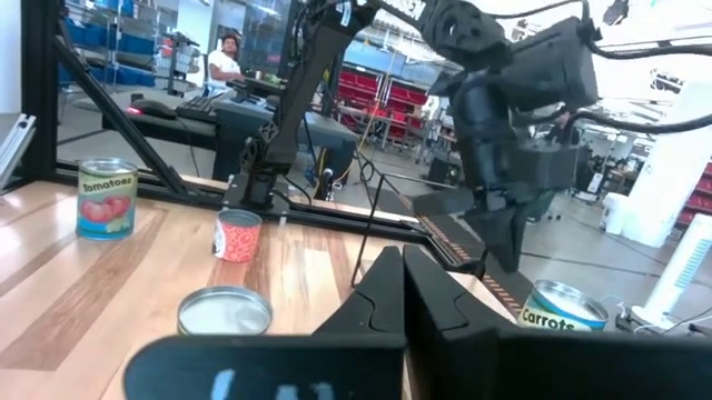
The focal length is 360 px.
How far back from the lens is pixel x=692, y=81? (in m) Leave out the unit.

4.06

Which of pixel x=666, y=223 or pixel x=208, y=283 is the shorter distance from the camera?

pixel x=208, y=283

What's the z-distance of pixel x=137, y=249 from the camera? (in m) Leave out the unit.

0.49

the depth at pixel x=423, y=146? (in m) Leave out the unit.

4.77

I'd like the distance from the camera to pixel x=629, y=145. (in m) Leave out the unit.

4.59

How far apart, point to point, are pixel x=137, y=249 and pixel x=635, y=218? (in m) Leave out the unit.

5.60

